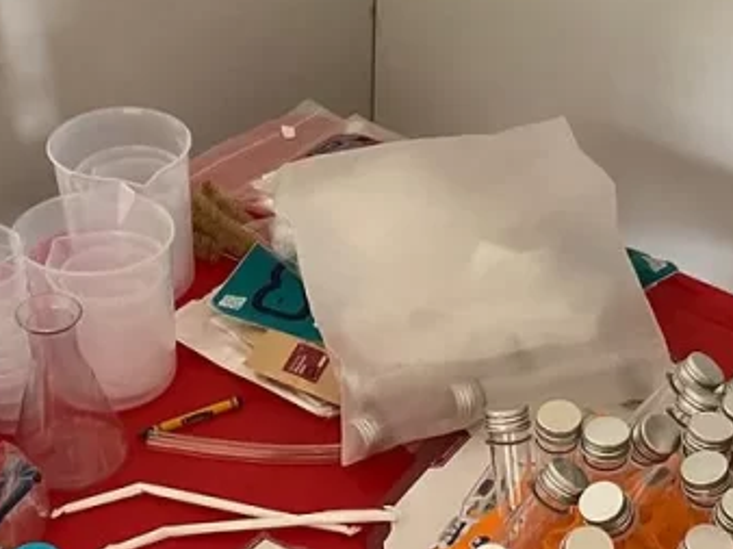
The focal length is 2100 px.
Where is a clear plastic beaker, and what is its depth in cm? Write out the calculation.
Location: (109, 283)
Edge pixels: (76, 194), (155, 396)
Apparent size = sqrt((155 - 76)^2 + (396 - 194)^2) = 217 px
True size ≈ 15.0 cm
Distance = focal length * true size / apparent size = 2100 * 15.0 / 217 = 145.2 cm
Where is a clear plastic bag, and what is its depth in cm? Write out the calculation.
Location: (467, 281)
Edge pixels: (280, 215), (658, 328)
Apparent size = sqrt((658 - 280)^2 + (328 - 215)^2) = 395 px
True size ≈ 27.5 cm
Distance = focal length * true size / apparent size = 2100 * 27.5 / 395 = 146.2 cm
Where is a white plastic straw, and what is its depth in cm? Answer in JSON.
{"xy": [246, 526], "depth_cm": 136.6}
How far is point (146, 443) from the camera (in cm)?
142.8
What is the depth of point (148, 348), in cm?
144.9
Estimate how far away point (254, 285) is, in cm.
153.2
